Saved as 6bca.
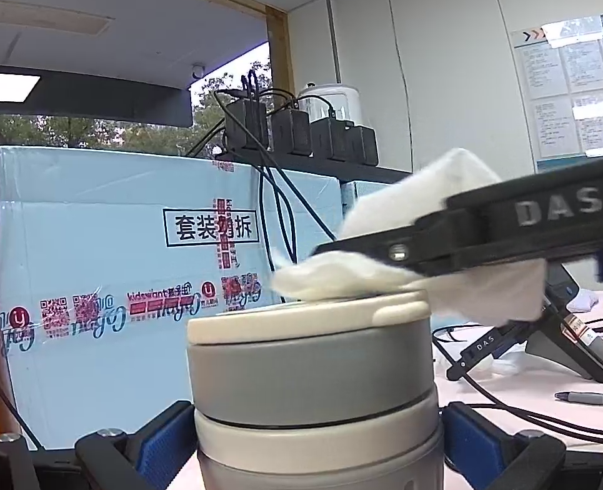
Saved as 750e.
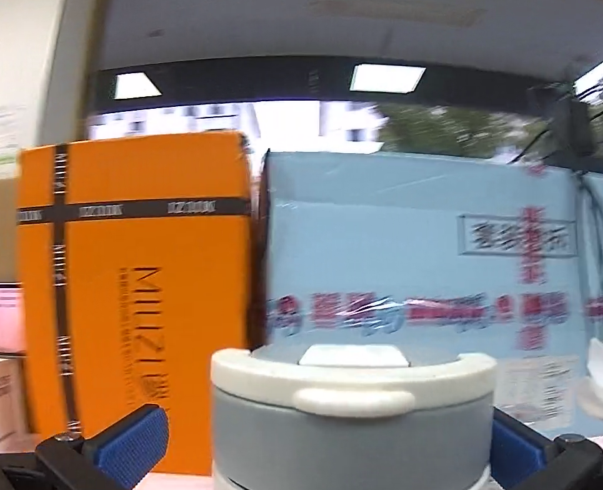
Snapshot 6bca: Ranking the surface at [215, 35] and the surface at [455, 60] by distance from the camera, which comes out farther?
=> surface at [215, 35]
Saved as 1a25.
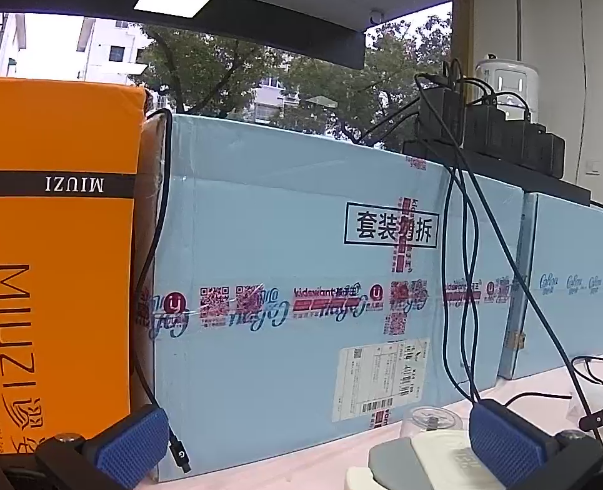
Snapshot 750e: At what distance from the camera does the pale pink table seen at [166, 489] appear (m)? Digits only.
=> 0.33
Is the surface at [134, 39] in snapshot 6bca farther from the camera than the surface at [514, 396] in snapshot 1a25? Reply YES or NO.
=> YES.
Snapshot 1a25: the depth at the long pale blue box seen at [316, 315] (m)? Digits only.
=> 0.40
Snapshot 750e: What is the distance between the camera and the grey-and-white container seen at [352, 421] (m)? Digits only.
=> 0.09
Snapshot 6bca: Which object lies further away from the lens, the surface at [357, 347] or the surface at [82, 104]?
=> surface at [82, 104]
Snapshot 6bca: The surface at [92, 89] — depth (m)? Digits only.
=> 3.65
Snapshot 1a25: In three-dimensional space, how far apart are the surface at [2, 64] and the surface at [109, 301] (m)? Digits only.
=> 3.56
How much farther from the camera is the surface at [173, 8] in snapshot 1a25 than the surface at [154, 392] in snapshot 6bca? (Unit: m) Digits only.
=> 3.07
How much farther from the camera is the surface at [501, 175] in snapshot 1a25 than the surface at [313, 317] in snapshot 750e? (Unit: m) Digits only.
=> 0.18
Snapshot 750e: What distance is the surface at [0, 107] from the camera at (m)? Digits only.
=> 1.68
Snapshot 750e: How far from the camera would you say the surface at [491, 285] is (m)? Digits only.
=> 0.40
